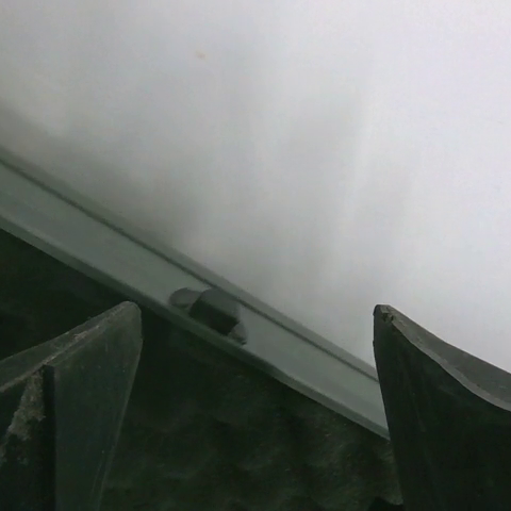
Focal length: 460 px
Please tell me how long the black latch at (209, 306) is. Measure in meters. Roughly 0.026 meters at its longest.
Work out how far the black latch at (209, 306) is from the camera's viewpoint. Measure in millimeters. About 170 millimeters from the camera.
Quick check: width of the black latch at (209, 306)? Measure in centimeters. Best guess: 1.4 centimeters.
